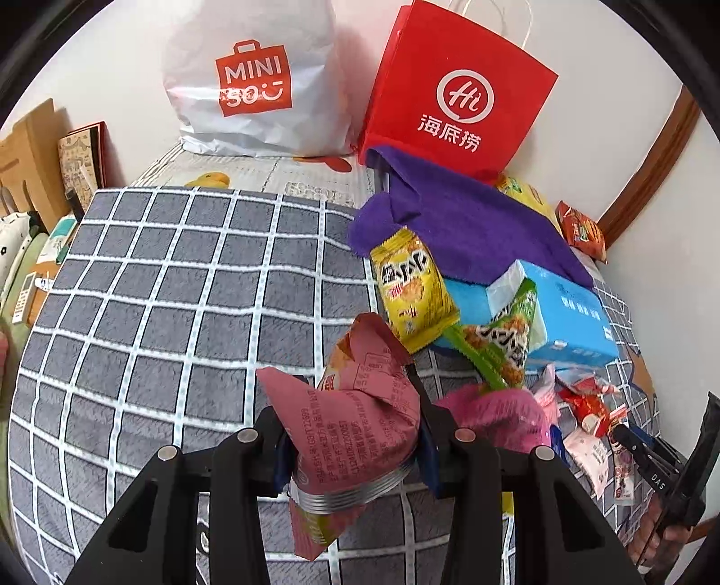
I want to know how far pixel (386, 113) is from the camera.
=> About 303 millimeters from the camera.
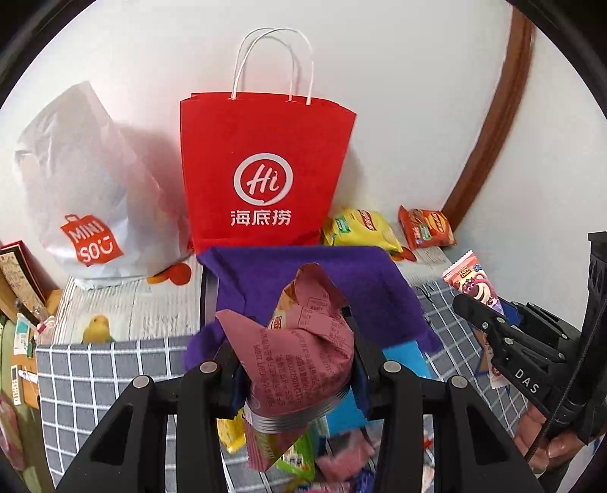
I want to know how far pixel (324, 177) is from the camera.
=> About 329 millimeters from the camera.
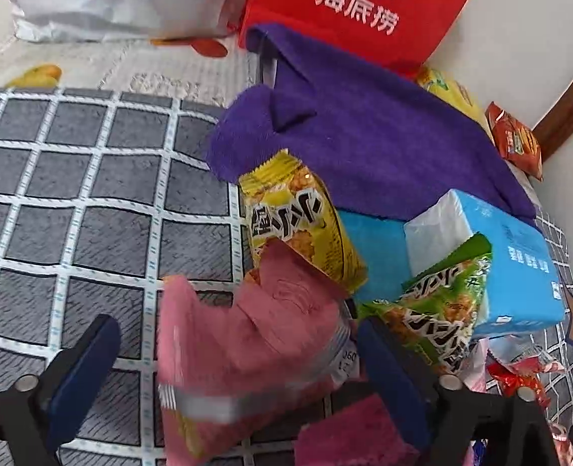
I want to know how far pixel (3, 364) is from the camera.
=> About 82 millimeters from the camera.
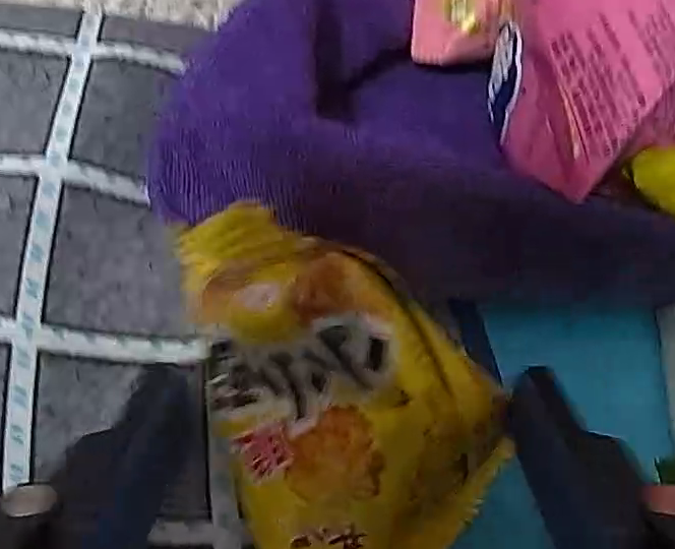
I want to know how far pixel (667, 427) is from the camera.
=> About 156 millimeters from the camera.
